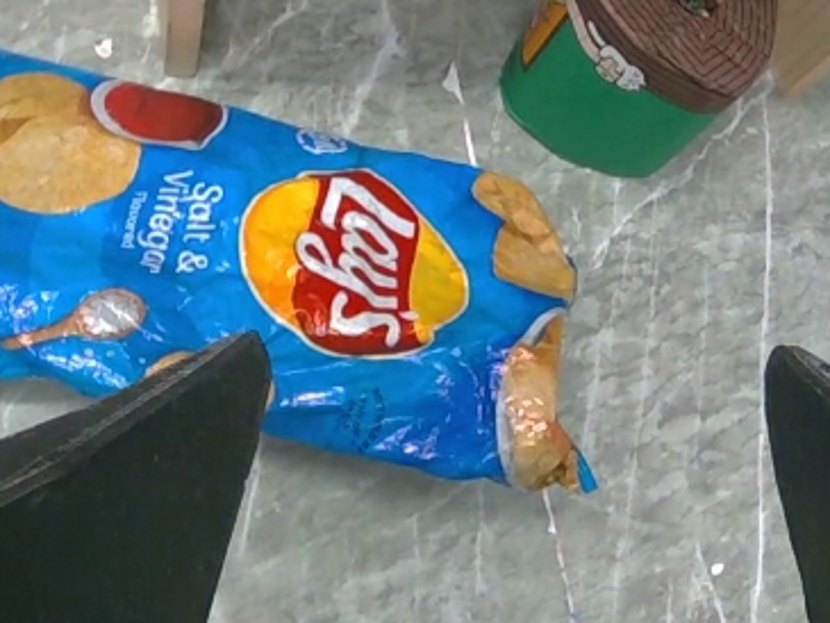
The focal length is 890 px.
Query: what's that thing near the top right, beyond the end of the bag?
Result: a green rounded object with a brown ridged top
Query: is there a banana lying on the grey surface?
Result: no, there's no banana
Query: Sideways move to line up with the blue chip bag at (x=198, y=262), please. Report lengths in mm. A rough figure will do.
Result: 133 millimetres left
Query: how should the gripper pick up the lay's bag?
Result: squeeze it gently so the chips inside don't get crushed.
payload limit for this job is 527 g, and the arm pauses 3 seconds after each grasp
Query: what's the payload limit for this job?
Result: 527 g
